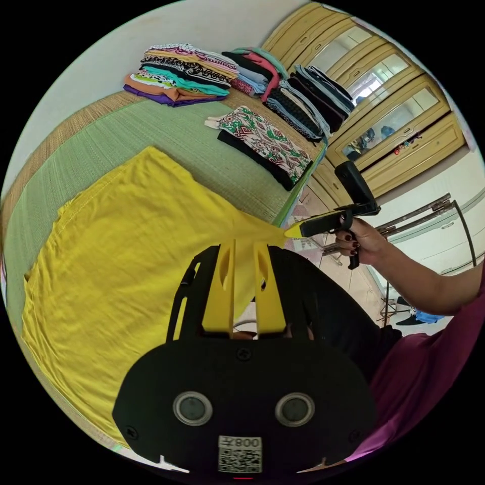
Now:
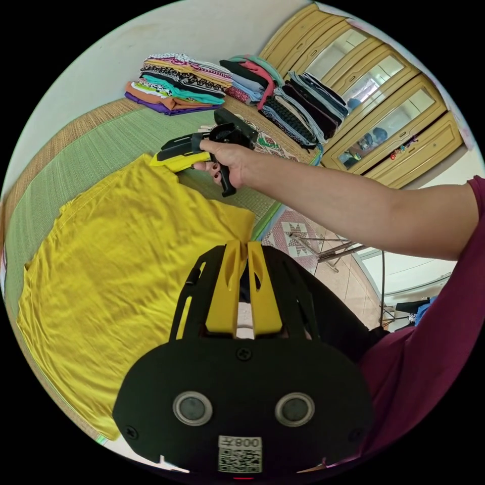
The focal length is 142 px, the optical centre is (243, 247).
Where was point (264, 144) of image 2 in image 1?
[273, 137]
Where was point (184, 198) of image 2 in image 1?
[199, 195]
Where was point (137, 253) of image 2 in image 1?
[150, 257]
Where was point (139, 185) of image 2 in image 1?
[146, 180]
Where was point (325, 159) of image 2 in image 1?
[329, 152]
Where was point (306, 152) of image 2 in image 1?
[313, 145]
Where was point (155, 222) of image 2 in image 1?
[169, 222]
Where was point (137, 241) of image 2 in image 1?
[149, 244]
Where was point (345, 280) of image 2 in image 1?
[348, 273]
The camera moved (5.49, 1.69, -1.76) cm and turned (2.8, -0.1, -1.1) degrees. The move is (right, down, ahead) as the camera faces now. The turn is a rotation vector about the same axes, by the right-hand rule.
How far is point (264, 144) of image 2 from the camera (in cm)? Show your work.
In image 1: (273, 137)
Lens distortion: too large to triangulate
Estimated depth ≈ 65.6 cm
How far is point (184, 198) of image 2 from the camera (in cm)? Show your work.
In image 1: (199, 195)
Lens distortion: too large to triangulate
Estimated depth ≈ 37.5 cm
